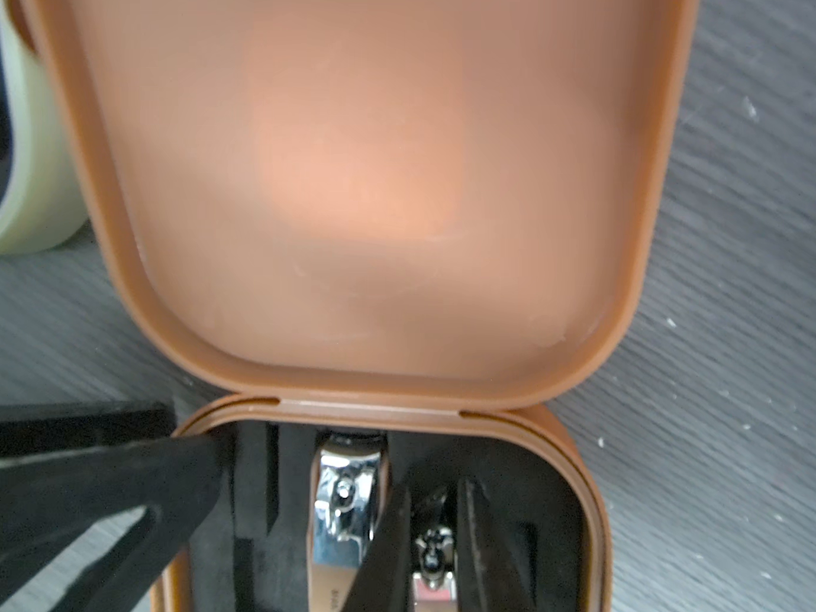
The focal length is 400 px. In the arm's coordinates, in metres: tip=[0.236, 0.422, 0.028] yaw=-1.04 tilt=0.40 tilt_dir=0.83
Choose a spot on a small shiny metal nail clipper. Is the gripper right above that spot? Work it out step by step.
Small shiny metal nail clipper: at (431, 554)
Spot straight below the gripper: (451, 500)
Gap right in the image ≈ -0.003 m
Gap up in the image ≈ -0.007 m
Image right, in the arm's axes = (cos(yaw), sin(yaw)) = (cos(-1.04), sin(-1.04)) = (0.506, -0.862)
Image up, in the arm's axes = (-sin(yaw), cos(yaw)) = (0.862, 0.506)
Move = gap right × image right + gap up × image up = -0.003 × (0.506, -0.862) + (-0.007) × (0.862, 0.506) = (-0.008, -0.001) m
Target = tip + move = (0.236, 0.422) + (-0.008, -0.001) = (0.228, 0.421) m
Distance to move = √((-0.008)² + (-0.001)²) = 0.008 m
Lined up (within 0.02 m)? 0.008 < 0.02, so yes
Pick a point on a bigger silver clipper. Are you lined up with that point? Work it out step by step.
Bigger silver clipper: at (349, 500)
Spot straight below the gripper: (451, 500)
Gap right in the image ≈ -0.021 m
Gap up in the image ≈ 0.003 m
Image right, in the arm's axes = (cos(yaw), sin(yaw)) = (cos(-1.04), sin(-1.04)) = (0.506, -0.862)
Image up, in the arm's axes = (-sin(yaw), cos(yaw)) = (0.862, 0.506)
Move = gap right × image right + gap up × image up = -0.021 × (0.506, -0.862) + 0.003 × (0.862, 0.506) = (-0.008, 0.020) m
Target = tip + move = (0.236, 0.422) + (-0.008, 0.020) = (0.228, 0.442) m
Distance to move = √((-0.008)² + 0.020²) = 0.022 m
Lined up (within 0.02 m)? 0.022 ≥ 0.02, so no
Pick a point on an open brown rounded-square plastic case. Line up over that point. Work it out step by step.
Open brown rounded-square plastic case: at (361, 161)
Spot straight below the gripper: (451, 500)
Gap right in the image ≈ -0.015 m
Gap up in the image ≈ 0.071 m
Image right, in the arm's axes = (cos(yaw), sin(yaw)) = (cos(-1.04), sin(-1.04)) = (0.506, -0.862)
Image up, in the arm's axes = (-sin(yaw), cos(yaw)) = (0.862, 0.506)
Move = gap right × image right + gap up × image up = -0.015 × (0.506, -0.862) + 0.071 × (0.862, 0.506) = (0.054, 0.049) m
Target = tip + move = (0.236, 0.422) + (0.054, 0.049) = (0.290, 0.471) m
Distance to move = √(0.054² + 0.049²) = 0.073 m
Lined up already (within 0.02 m)? 0.073 ≥ 0.02, so no
